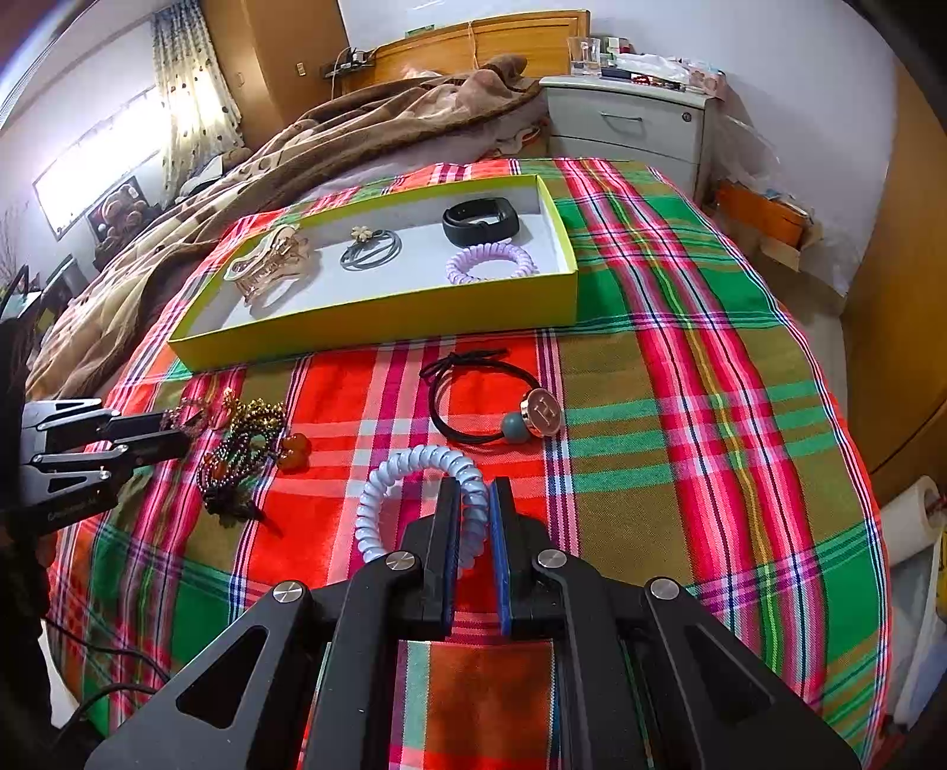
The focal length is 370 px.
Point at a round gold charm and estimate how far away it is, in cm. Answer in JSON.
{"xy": [540, 410], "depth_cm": 14.7}
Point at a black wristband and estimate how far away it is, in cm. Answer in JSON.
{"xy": [465, 233], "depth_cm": 23.8}
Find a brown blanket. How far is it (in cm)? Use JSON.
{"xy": [303, 156], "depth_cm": 53.3}
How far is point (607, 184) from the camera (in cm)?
29.2
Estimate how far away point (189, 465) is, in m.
0.170
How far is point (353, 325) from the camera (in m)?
0.187
